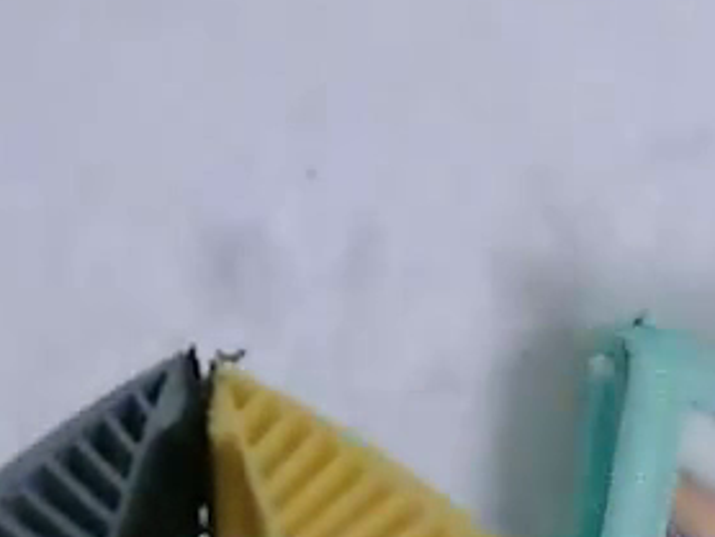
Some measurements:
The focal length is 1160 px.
Q1. What's the depth of the pouch at (623, 461) in this frame in m? Round it.
A1. 0.20 meters.

Q2. i need the depth for the spot at (500, 75)
(Unit: m) Round it.
A2. 0.20 meters.

Q3. How far away from the viewer does the spot at (42, 319) sit in m? Round it.
A3. 0.20 meters.

Q4. Quick check: how far is the pouch at (623, 461) from the spot at (39, 381) in m? Round it.
A4. 0.10 meters.

Q5. Which of the spot at (543, 535) and the spot at (109, 3) is the camera farther from?
A5. The spot at (543, 535).

Q6. Give the depth of the spot at (340, 358) relative to the camera. (Unit: m) Round it.
A6. 0.21 meters.

